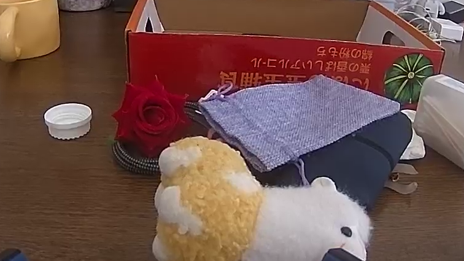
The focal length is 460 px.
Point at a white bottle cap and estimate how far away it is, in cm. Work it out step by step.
Location: (67, 120)
Edges: (44, 121), (91, 121)
Apparent size = 91 − 44 = 47 px
Physical size ≈ 4.1 cm
Depth = focal length × physical size / apparent size = 460 × 4.1 / 47 = 40.1 cm
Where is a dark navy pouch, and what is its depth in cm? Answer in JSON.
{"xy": [355, 153], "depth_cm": 30.4}
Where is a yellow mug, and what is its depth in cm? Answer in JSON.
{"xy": [23, 31], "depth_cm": 54.3}
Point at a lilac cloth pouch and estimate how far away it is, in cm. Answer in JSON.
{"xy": [293, 111], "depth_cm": 36.4}
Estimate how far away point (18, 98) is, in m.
0.46
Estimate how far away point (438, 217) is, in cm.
29.3
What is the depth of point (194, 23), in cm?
63.3
